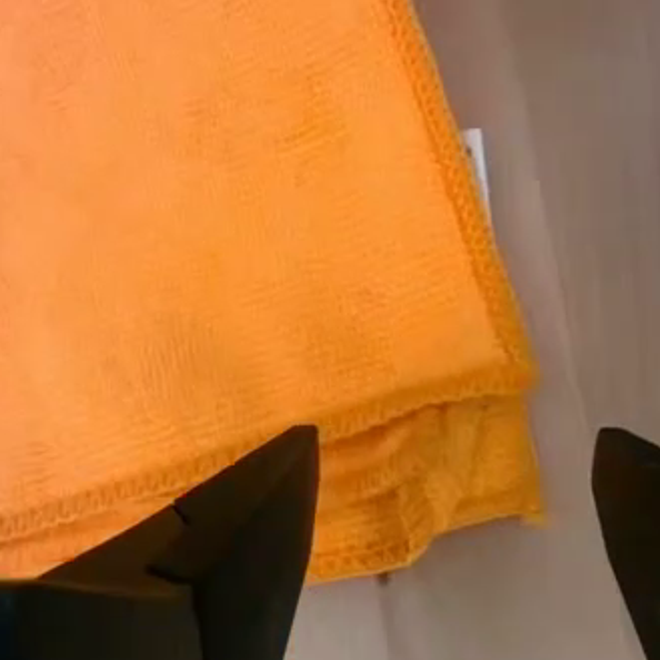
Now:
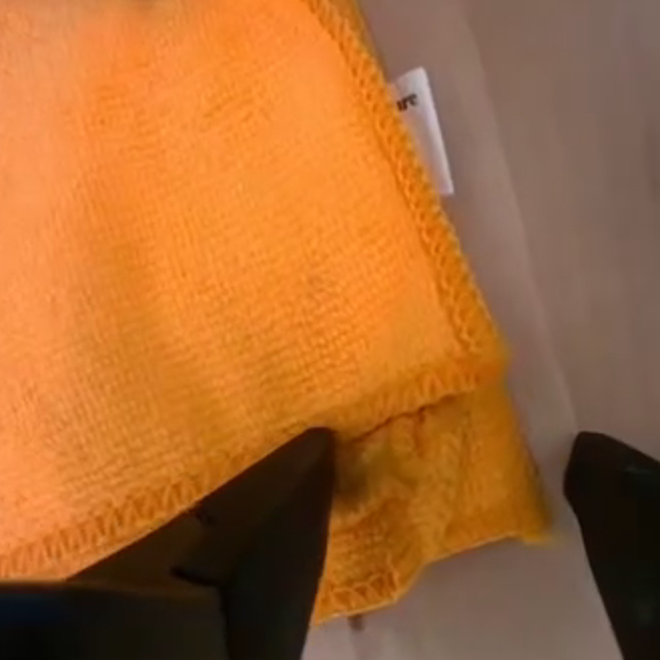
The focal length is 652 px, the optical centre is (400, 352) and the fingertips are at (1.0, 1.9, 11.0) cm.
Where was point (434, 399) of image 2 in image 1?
[476, 395]
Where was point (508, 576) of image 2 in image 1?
[511, 549]
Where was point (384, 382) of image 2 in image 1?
[423, 379]
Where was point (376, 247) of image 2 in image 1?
[429, 269]
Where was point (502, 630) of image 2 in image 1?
[503, 593]
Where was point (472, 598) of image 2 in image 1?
[480, 566]
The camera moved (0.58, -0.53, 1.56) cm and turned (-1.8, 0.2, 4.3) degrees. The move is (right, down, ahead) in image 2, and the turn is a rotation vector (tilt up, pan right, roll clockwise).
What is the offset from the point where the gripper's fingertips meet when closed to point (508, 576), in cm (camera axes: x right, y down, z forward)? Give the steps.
Same point in image 1: (511, 549)
Lens distortion: small
With the camera's turn undone = (511, 549) rotated by (1.8, -0.2, -4.3) degrees = (521, 518)
Parallax in y = 518 - 576 = -58 px
Pixels from centre = 518 - 352 = 166 px
Depth = (focal length * move down - pixels from centre * move ahead) / parallax = (652 * (-0.53) - 166 * 1.56) / (-58) = (-345.56 - 258.96) / (-58) = -604.52 / (-58) = 10.4 cm
Right of the camera = (x - centre x) * depth / focal length = (508 - 400) * 10.4 / 652 = 1.7 cm
Down from the camera = (y - centre y) * depth / focal length = (576 - 352) * 10.4 / 652 = 3.6 cm
Offset = (right, down, depth) - fingertips = (1.7, 3.6, 10.4) - (1.0, 1.9, 11.0) = (0.7, 1.7, -0.6) cm
Would closing now pinch that exact spot? maybe
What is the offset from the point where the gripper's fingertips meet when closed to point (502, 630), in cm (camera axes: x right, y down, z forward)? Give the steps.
Same point in image 1: (503, 593)
Lens distortion: small
With the camera's turn undone = (503, 593) rotated by (1.8, -0.2, -4.3) degrees = (516, 562)
Parallax in y = 562 - 630 = -68 px
Pixels from centre = 562 - 352 = 210 px
Depth = (focal length * move down - pixels from centre * move ahead) / parallax = (652 * (-0.53) - 210 * 1.56) / (-68) = (-345.56 - 327.6) / (-68) = -673.16 / (-68) = 9.9 cm
Right of the camera = (x - centre x) * depth / focal length = (502 - 400) * 9.9 / 652 = 1.5 cm
Down from the camera = (y - centre y) * depth / focal length = (630 - 352) * 9.9 / 652 = 4.2 cm
Offset = (right, down, depth) - fingertips = (1.5, 4.2, 9.9) - (1.0, 1.9, 11.0) = (0.5, 2.3, -1.1) cm
Would closing now pinch that exact spot? no
